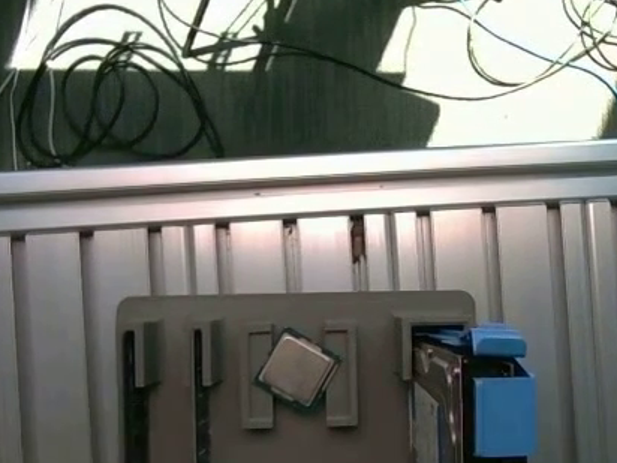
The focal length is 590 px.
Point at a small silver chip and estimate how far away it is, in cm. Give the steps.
Position in the image: (300, 369)
Edges: (271, 355), (325, 386)
Size in the image = √((325 − 271)² + (386 − 355)²) = 62 px
Physical size ≈ 3.5 cm
Distance from the camera = focal length × physical size ÷ size in the image = 590 × 3.5 ÷ 62 = 33.3 cm
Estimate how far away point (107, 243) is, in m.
0.349
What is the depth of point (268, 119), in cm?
119.4
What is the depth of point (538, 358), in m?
0.359
